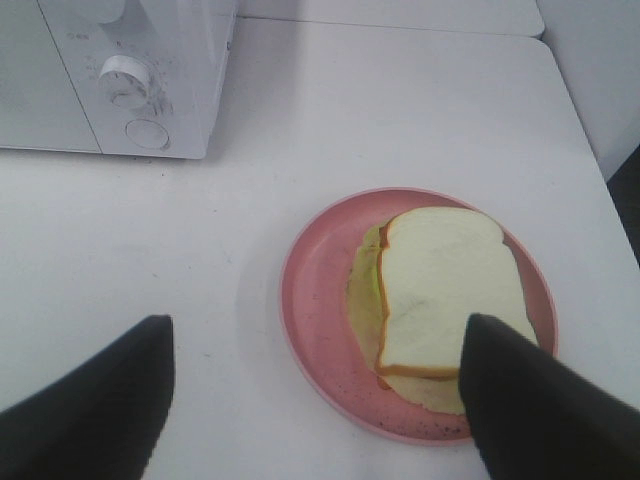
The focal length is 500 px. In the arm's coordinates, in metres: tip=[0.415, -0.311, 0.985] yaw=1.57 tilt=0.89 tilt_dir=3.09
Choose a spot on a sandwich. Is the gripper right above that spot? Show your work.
Sandwich: at (440, 290)
Going straight down, the gripper lands at: (288, 457)
Gap right in the picture ≈ 0.107 m
Gap up in the picture ≈ 0.106 m
Picture right, in the arm's axes = (cos(yaw), sin(yaw)) = (cos(1.57), sin(1.57)) = (0.001, 1.000)
Picture up, in the arm's axes = (-sin(yaw), cos(yaw)) = (-1.000, 0.001)
Move = gap right × picture right + gap up × picture up = 0.107 × (0.001, 1.000) + 0.106 × (-1.000, 0.001) = (-0.106, 0.107) m
New position = tip + move = (0.415, -0.311) + (-0.106, 0.107) = (0.309, -0.204) m
Distance to move = √((-0.106)² + 0.107²) = 0.151 m
Lined up (within 0.02 m)? 0.151 ≥ 0.02, so no
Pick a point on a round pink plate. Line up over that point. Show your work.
Round pink plate: at (320, 290)
Going straight down, the gripper lands at: (288, 457)
Gap right in the picture ≈ 0.023 m
Gap up in the picture ≈ 0.123 m
Picture right, in the arm's axes = (cos(yaw), sin(yaw)) = (cos(1.57), sin(1.57)) = (0.001, 1.000)
Picture up, in the arm's axes = (-sin(yaw), cos(yaw)) = (-1.000, 0.001)
Move = gap right × picture right + gap up × picture up = 0.023 × (0.001, 1.000) + 0.123 × (-1.000, 0.001) = (-0.123, 0.023) m
New position = tip + move = (0.415, -0.311) + (-0.123, 0.023) = (0.292, -0.288) m
Distance to move = √((-0.123)² + 0.023²) = 0.125 m
Lined up before moving (within 0.02 m)? 0.125 ≥ 0.02, so no
